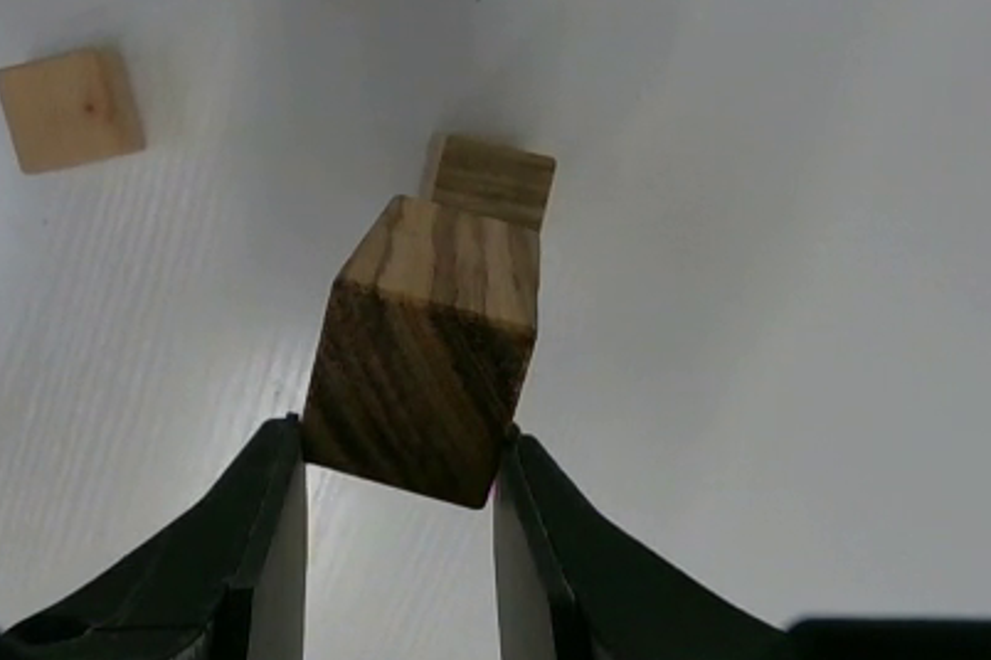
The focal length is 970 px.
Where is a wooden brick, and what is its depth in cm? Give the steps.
Position in the image: (430, 326)
Edge pixels: (326, 318), (523, 375)
Size in pixels = √((523 - 326)² + (375 - 318)²) = 205 px
Real size ≈ 2.8 cm
Depth = focal length × real size / size in pixels = 970 × 2.8 / 205 = 13.2 cm
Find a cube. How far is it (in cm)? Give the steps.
Position in the image: (67, 104)
Edge pixels: (56, 57), (83, 162)
Size in pixels = √((83 - 56)² + (162 - 57)²) = 108 px
Real size ≈ 2.9 cm
Depth = focal length × real size / size in pixels = 970 × 2.9 / 108 = 26.0 cm
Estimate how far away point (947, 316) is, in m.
0.323
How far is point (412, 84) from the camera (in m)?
0.300
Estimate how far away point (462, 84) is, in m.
0.301
